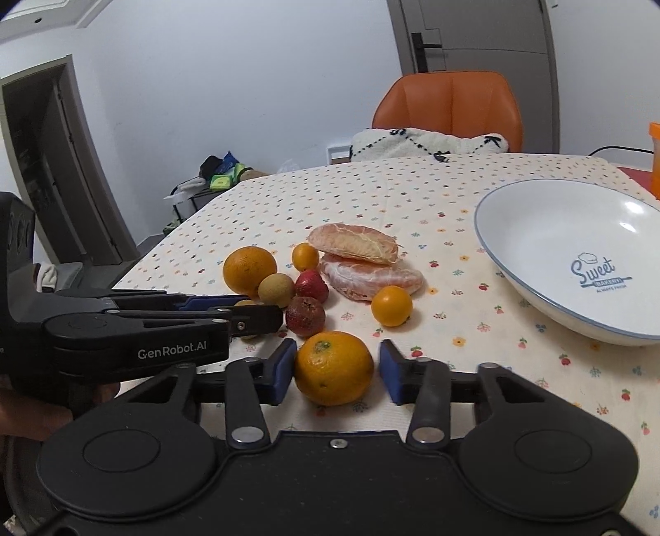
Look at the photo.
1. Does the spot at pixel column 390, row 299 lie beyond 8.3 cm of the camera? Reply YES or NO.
YES
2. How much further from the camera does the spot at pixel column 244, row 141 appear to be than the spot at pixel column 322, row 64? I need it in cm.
36
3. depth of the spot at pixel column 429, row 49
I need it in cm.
125
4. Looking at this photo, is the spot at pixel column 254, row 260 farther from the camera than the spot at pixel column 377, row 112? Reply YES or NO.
NO
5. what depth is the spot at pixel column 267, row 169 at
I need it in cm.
188
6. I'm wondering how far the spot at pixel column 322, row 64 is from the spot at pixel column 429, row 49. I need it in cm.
59
